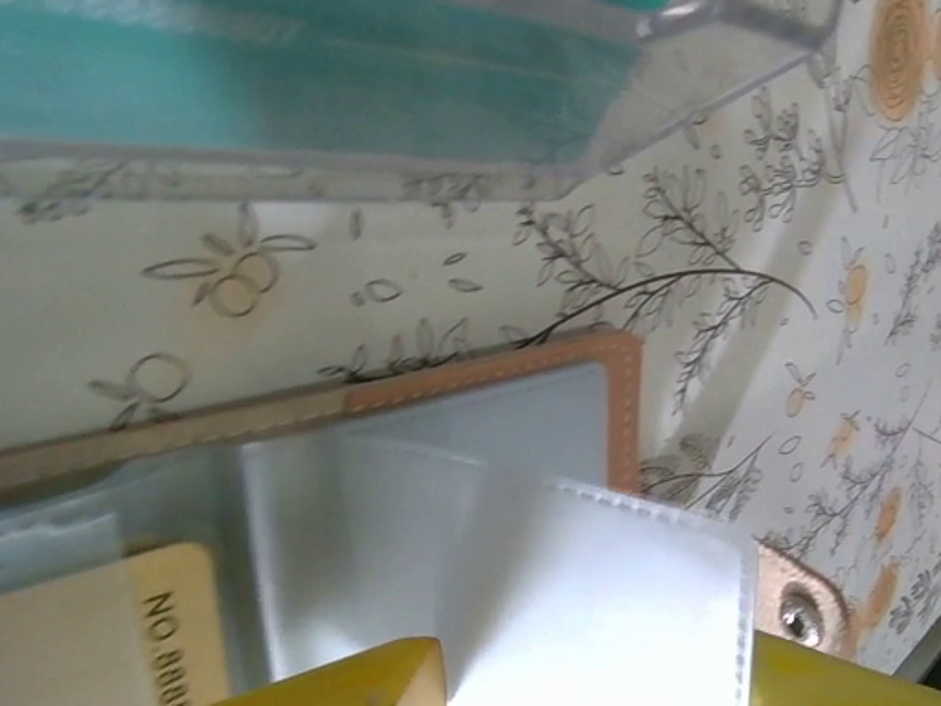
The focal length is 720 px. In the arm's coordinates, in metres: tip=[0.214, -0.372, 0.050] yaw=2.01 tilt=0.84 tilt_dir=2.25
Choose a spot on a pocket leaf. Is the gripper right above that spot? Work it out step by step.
Pocket leaf: pixel (596, 572)
Where the gripper would land: (578, 667)
Gap right in the picture ≈ -0.003 m
Gap up in the picture ≈ 0.017 m
Picture right, in the arm's axes = (cos(yaw), sin(yaw)) = (cos(2.01), sin(2.01)) = (-0.425, 0.905)
Picture up, in the arm's axes = (-sin(yaw), cos(yaw)) = (-0.905, -0.425)
Move = gap right * picture right + gap up * picture up = -0.003 * (-0.425, 0.905) + 0.017 * (-0.905, -0.425) = (-0.014, -0.010) m
Target = tip + move = (0.214, -0.372) + (-0.014, -0.010) = (0.200, -0.382) m
Length of the move = sqrt((-0.014)^2 + (-0.010)^2) = 0.017 m
Lined up (within 0.02 m)? 0.017 < 0.02, so yes
